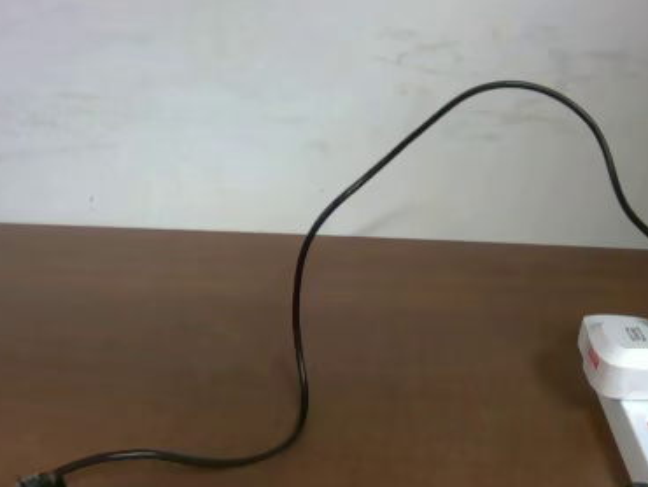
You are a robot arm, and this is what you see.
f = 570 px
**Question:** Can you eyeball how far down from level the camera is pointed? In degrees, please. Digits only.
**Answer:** 24

